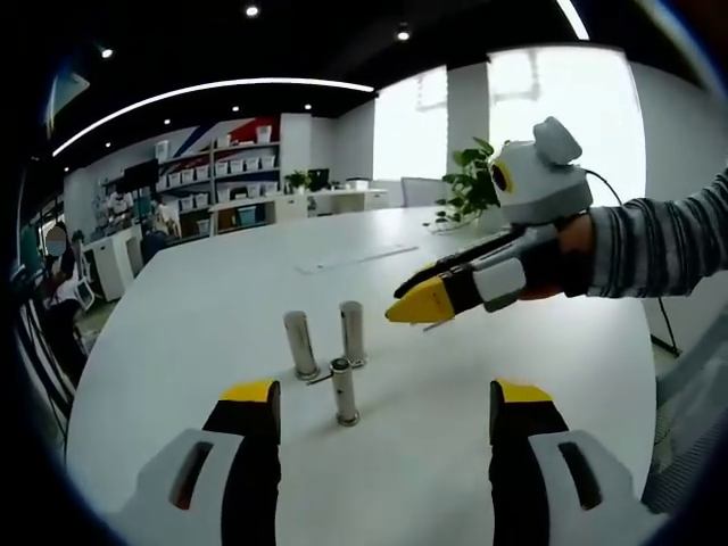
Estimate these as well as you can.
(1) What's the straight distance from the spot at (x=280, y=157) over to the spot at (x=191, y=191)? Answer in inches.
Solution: 78.3 inches
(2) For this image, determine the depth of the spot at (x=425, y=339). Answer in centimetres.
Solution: 26.2 centimetres
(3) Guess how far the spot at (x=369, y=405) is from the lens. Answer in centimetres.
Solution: 17.9 centimetres
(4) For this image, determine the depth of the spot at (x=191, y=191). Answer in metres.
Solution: 3.427 metres
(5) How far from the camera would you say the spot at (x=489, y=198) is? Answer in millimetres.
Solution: 717 millimetres
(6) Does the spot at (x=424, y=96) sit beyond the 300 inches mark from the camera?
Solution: no
